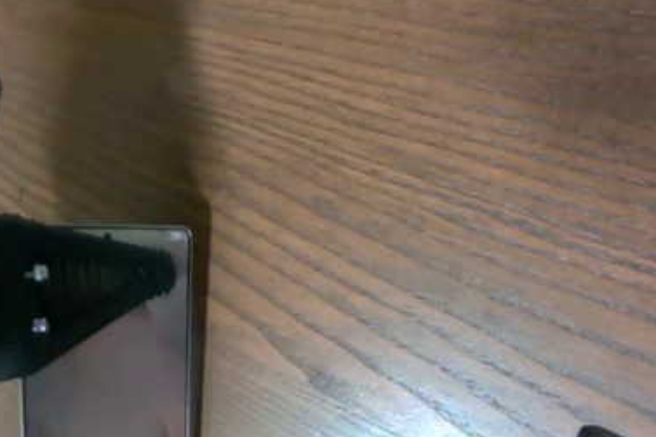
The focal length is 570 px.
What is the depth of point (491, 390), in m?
0.206
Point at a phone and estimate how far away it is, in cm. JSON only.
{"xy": [115, 397], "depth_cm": 26.2}
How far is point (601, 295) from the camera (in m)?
0.185
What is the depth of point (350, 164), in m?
0.232
